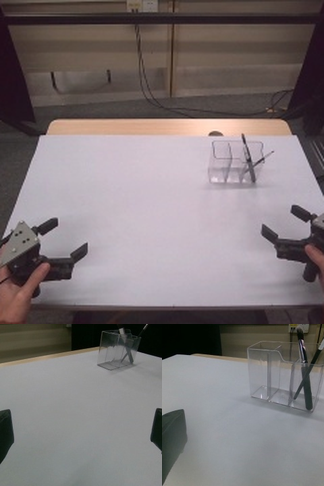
Tell me if the point at <114, 430> is nearer to the camera than 30 centimeters.
Options: No | Yes
Answer: Yes
Tell me if the point at <51, 414> is nearer to the camera than 20 centimeters.
Options: No | Yes
Answer: No
Tell me if the point at <87, 416> is nearer to the camera than 12 centimeters.
Options: No | Yes
Answer: No
Tell me if the point at <148, 391> is nearer to the camera than 19 centimeters.
Options: No | Yes
Answer: No
Tell me if the point at <1, 470> is nearer to the camera than 30 centimeters.
Options: No | Yes
Answer: Yes
Tell me if the point at <119, 462> is nearer to the camera than 30 centimeters.
Options: Yes | No
Answer: Yes
Need depth of the point at <59, 429> from the camera.
Options: 14 centimeters | 23 centimeters | 9 centimeters
Answer: 23 centimeters
